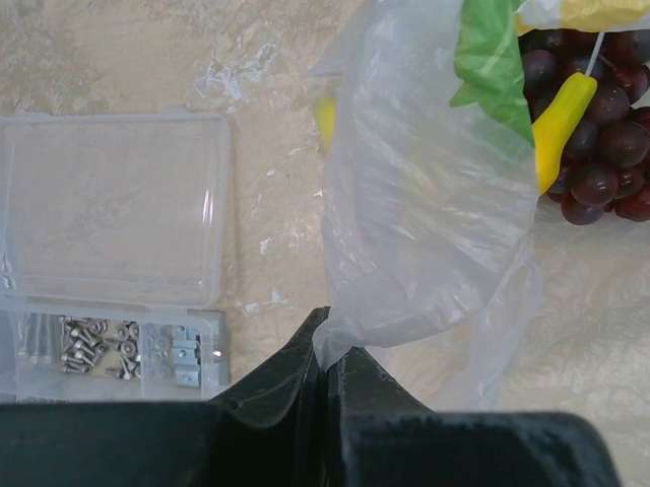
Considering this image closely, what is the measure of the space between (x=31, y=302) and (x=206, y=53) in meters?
0.236

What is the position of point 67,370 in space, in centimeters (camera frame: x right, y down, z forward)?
(-20.8, 10.4, 36.6)

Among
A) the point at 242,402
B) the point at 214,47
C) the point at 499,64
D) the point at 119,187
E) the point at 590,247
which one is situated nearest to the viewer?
the point at 242,402

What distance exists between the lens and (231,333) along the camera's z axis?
0.331 meters

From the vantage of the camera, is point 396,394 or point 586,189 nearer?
point 396,394

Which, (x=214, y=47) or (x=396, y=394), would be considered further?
(x=214, y=47)

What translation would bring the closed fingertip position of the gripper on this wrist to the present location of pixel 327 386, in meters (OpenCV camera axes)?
(-0.002, 0.006, -0.052)

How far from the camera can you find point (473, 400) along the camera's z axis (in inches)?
10.83

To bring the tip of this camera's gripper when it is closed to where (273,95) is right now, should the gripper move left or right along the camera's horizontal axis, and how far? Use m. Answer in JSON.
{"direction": "left", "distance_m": 0.037}

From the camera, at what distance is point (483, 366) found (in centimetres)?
27.2

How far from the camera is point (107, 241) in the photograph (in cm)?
34.9

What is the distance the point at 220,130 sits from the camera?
0.317 m

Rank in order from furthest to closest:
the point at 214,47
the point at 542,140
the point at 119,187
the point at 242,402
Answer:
the point at 119,187 > the point at 214,47 > the point at 542,140 > the point at 242,402

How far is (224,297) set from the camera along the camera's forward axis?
12.97 inches

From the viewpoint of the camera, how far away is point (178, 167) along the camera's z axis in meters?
0.328

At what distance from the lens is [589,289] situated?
261 mm

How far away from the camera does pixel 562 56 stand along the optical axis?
8.07 inches

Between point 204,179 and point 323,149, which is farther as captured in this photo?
point 204,179

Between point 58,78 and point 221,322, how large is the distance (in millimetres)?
227

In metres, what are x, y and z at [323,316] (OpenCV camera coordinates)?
(0.000, 0.023, 0.138)

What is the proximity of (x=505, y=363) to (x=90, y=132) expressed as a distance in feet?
1.133

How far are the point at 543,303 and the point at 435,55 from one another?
0.186m

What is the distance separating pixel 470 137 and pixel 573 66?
96 mm

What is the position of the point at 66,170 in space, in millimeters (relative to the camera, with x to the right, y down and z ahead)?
(-201, -57, 354)

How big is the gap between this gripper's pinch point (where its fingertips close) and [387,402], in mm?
73

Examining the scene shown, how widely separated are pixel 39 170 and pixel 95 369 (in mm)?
165

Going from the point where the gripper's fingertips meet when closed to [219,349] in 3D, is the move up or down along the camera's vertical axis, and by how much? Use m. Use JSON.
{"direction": "down", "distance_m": 0.053}
